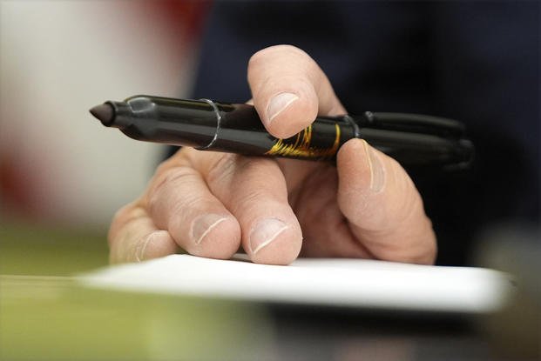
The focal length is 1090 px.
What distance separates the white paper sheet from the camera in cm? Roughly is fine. 30 cm
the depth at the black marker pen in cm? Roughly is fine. 40 cm
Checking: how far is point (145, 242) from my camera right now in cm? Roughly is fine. 41 cm
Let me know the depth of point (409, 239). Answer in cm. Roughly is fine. 43 cm
